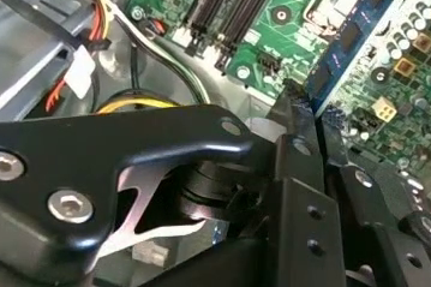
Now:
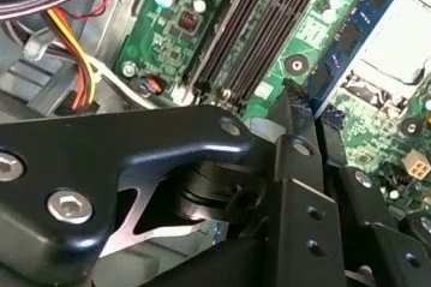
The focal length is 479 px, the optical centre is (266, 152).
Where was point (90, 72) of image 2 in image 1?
[105, 11]
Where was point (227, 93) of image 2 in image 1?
[221, 36]
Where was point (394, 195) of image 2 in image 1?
[364, 136]
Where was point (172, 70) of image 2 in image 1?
[174, 15]
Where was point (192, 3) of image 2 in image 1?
out of view
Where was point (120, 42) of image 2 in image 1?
out of view
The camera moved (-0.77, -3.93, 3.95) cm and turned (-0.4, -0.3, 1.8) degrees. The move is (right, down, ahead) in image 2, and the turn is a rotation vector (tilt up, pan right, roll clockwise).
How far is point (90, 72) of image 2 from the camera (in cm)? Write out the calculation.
Match in image 1: (105, 11)
Lens distortion: small
Without the rotation = (105, 11) rotated by (0.4, 0.3, -1.8) degrees = (103, 13)
Parallax in y = 13 − 72 = -59 px
Pixels from centre = 13 − 152 = -139 px
Depth = (focal length × move down − pixels from centre × move ahead) / parallax = (479 × (-3.93) − (-139) × 3.95) / (-59) = (-1882.47 − (-549.05)) / (-59) = -1333.42 / (-59) = 22.6 cm
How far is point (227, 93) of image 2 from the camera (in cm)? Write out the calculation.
Match in image 1: (221, 36)
Lens distortion: small
Without the rotation = (221, 36) rotated by (0.4, 0.3, -1.8) degrees = (220, 34)
Parallax in y = 34 − 93 = -59 px
Pixels from centre = 34 − 152 = -118 px
Depth = (focal length × move down − pixels from centre × move ahead) / parallax = (479 × (-3.93) − (-118) × 3.95) / (-59) = (-1882.47 − (-466.1)) / (-59) = -1416.37 / (-59) = 24.0 cm
